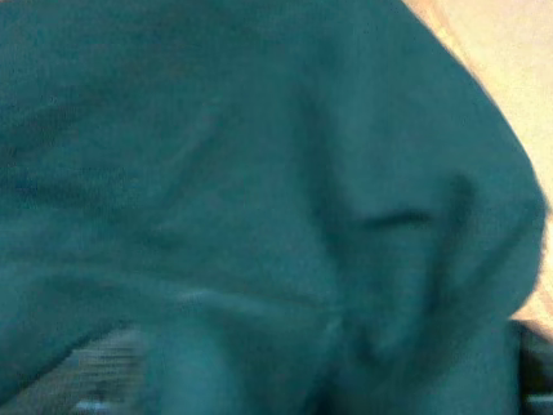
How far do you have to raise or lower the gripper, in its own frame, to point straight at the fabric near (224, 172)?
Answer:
Down by 21 millimeters.
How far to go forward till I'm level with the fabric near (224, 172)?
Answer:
Approx. 147 millimeters.
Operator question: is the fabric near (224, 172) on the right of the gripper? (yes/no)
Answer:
No.
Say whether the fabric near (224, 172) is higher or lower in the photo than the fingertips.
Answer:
Higher.
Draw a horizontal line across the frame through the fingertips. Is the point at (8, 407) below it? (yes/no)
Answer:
Yes.
